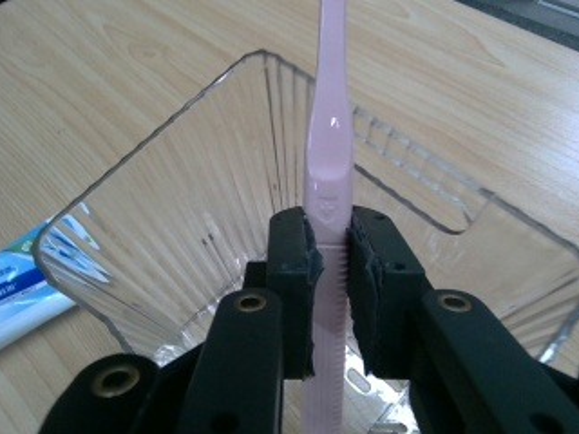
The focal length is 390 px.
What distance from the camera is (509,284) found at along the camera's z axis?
10.3 cm

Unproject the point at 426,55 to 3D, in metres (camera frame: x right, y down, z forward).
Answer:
(0.100, -0.118, 0.285)

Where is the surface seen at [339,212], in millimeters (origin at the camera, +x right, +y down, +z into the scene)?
(12, -1, 94)

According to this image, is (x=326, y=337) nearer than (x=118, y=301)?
Yes

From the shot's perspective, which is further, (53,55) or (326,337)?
(53,55)

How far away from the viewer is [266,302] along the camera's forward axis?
6.9 cm

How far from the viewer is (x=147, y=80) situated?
0.952 ft

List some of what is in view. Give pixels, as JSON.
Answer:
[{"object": "clear square plastic cup", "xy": [181, 235]}, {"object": "pink toothbrush", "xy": [330, 136]}]

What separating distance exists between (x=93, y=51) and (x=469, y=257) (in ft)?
1.05

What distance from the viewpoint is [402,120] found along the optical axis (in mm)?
256

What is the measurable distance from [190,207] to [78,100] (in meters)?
0.20

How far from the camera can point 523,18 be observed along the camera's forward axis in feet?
3.94

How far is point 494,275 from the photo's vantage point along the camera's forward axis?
10.6 centimetres

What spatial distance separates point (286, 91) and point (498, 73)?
8.35 inches

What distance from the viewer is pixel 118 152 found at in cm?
25.8

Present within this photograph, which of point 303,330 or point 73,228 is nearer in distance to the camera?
point 303,330

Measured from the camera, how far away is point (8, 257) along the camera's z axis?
0.21 m
